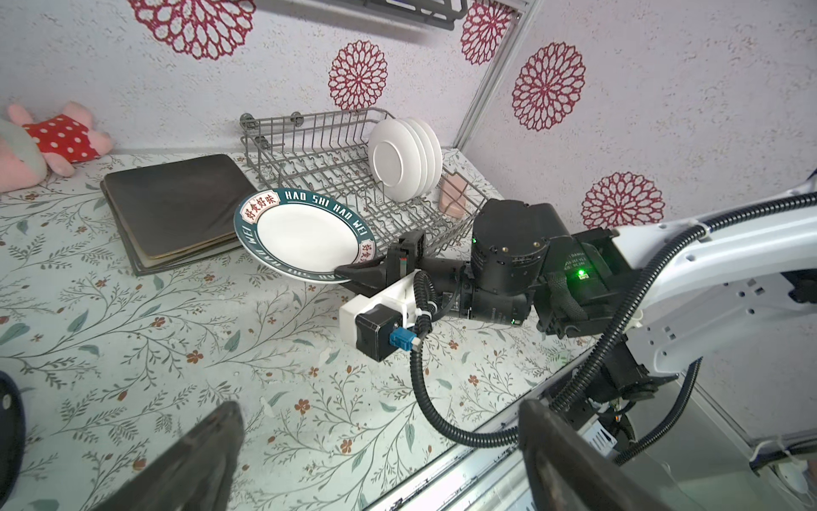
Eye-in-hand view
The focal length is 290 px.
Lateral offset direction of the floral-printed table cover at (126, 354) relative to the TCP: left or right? Left.
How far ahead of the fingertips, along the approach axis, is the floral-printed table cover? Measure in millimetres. 225 mm.
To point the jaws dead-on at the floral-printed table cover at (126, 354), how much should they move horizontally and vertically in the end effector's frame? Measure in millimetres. Left 337 mm; down 193 mm.
